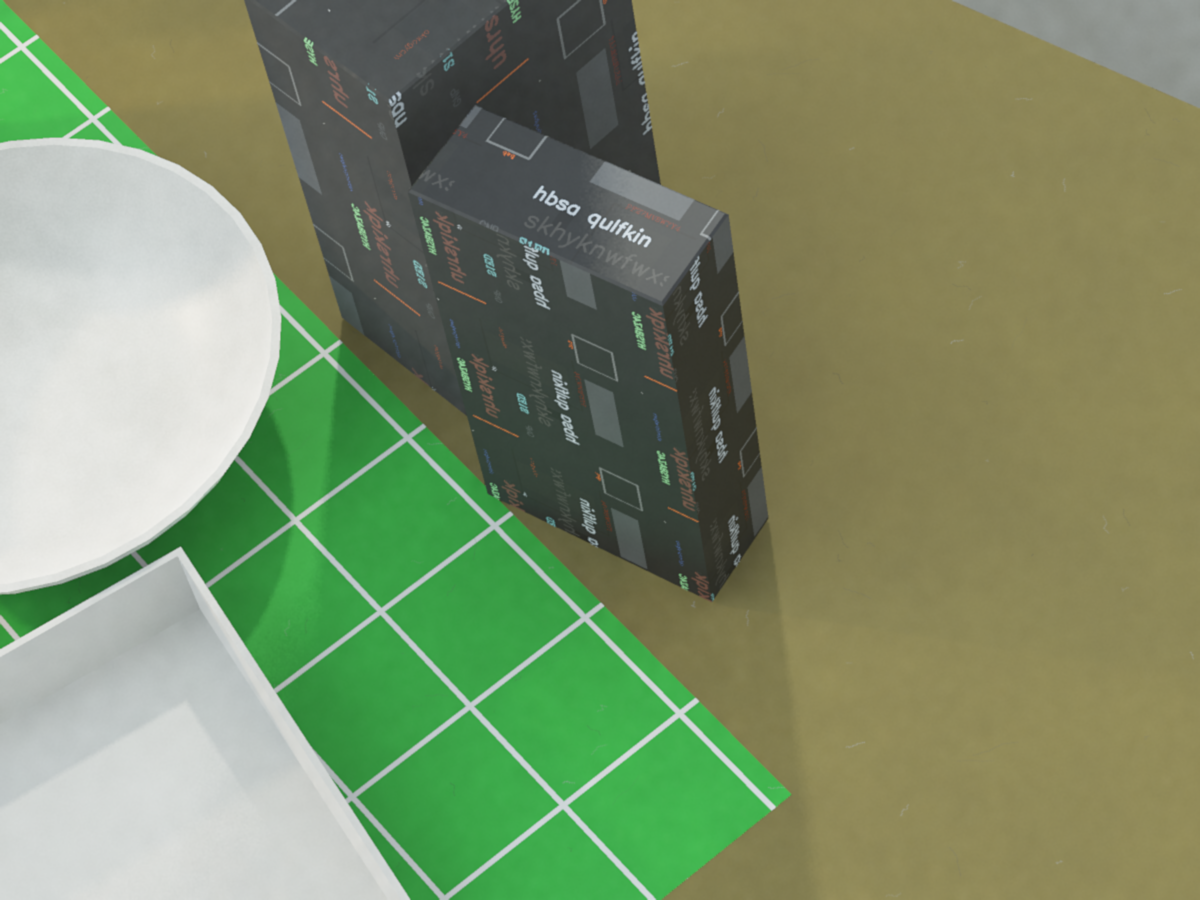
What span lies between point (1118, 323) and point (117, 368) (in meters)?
0.341

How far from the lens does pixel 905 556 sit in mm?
1063

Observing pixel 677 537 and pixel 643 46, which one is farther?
pixel 643 46

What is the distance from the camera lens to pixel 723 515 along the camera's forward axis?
1037mm

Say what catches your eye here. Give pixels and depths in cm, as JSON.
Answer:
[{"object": "box", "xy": [596, 348], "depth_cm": 96.6}]

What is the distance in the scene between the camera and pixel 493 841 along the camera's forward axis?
3.360 ft

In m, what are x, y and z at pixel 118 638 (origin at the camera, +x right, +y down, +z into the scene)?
(-0.155, 0.061, 1.065)

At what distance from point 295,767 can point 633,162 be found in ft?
0.747

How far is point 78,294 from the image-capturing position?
1150 millimetres

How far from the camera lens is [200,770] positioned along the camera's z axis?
104.6 cm

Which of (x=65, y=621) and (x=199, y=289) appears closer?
(x=65, y=621)

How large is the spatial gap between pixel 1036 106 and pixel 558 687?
277 mm

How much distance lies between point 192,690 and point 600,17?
9.92 inches

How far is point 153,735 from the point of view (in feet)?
3.460

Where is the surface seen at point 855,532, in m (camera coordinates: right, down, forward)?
(0.083, 0.027, 1.070)

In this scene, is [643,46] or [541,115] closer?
[541,115]

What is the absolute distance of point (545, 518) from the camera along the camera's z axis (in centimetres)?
108.2

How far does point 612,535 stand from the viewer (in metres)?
1.063
